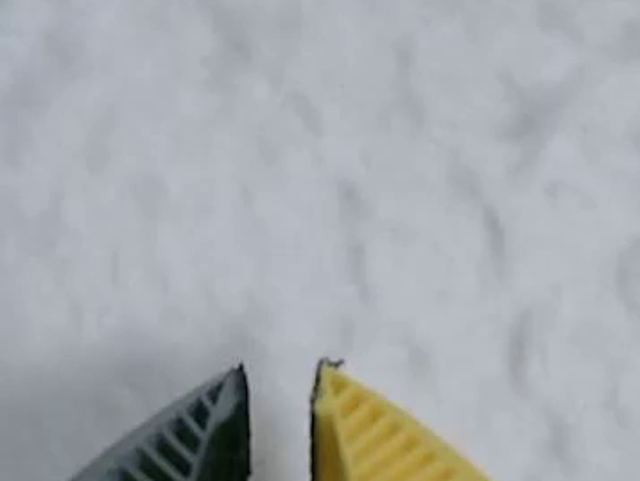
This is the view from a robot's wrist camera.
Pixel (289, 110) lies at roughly 0.15 m from the camera.
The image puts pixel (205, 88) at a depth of 0.15 m.
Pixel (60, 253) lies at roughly 0.15 m from the camera.
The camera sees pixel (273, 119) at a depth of 0.15 m.
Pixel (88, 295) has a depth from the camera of 0.15 m.
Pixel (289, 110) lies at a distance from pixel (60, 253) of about 0.05 m.
